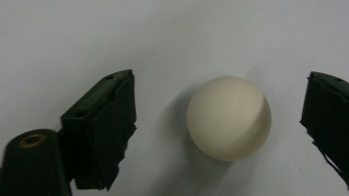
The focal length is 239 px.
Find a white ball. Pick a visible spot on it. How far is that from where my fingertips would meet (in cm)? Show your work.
Where the fingertips would meet: at (218, 94), depth ≈ 11.4 cm
White ball: at (229, 117), depth ≈ 9.9 cm
Ahead = object depth − fingertip depth = 9.9 − 11.4 = -1.5 cm
Right of the fingertips ≈ 0.3 cm
Down from the fingertips ≈ 0.9 cm
Straight-line distance = √(ahead² + right² + down²) = √((-1.5)² + 0.3² + 0.9²) = 1.8 cm
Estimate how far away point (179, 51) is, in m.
0.149
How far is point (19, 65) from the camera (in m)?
0.133
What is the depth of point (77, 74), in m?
0.135
